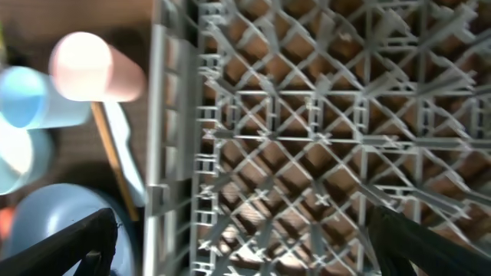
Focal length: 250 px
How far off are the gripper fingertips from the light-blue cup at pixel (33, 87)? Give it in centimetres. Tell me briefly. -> Close to 36.6cm.
